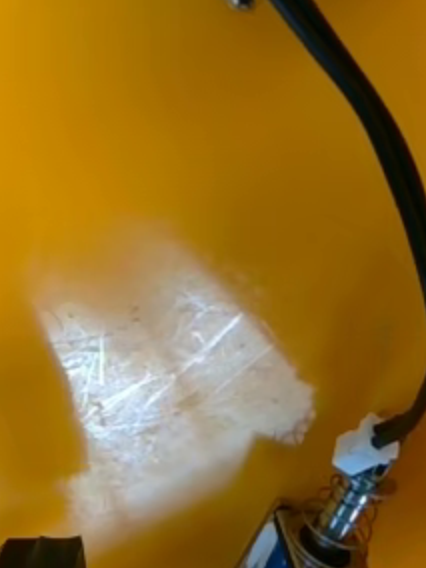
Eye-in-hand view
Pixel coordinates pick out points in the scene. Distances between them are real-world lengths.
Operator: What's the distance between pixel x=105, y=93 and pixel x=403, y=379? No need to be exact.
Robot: 62 millimeters
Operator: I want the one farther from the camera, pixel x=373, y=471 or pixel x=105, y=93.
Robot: pixel x=373, y=471
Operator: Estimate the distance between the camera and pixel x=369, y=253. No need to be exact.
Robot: 106 millimeters
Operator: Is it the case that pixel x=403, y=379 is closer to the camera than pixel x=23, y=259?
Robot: nope
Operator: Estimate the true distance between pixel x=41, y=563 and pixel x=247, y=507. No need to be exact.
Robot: 36 millimeters
